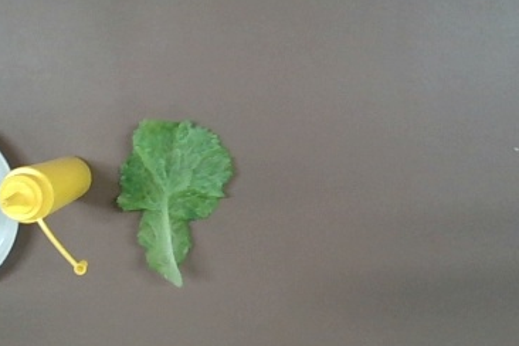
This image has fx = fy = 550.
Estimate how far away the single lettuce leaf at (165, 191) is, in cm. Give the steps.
Physical span ≈ 14.1 cm
Edges: (140, 246), (196, 125)
Span in pixels = √((196 - 140)² + (246 - 125)²) = 133 px
Depth = focal length · physical span / span in pixels = 550 · 14.1 / 133 = 58.3 cm
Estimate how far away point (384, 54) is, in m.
0.565
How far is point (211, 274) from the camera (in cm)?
60.4
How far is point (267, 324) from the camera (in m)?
0.606
